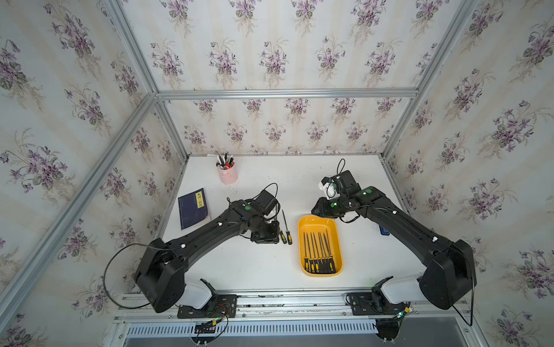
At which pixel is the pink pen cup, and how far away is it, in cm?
(229, 176), 103.8 cm
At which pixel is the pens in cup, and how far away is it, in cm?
(224, 163), 106.3 cm
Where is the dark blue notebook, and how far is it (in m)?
(192, 205), 1.002 m
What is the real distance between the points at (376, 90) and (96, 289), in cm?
130.0
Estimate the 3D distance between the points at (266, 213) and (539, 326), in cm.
78.6
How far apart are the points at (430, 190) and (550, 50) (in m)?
0.553
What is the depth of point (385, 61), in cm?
89.3
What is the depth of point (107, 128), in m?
0.717
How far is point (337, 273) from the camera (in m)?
0.766
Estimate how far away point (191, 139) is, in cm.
118.4
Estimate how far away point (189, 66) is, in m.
0.889
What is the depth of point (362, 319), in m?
0.726
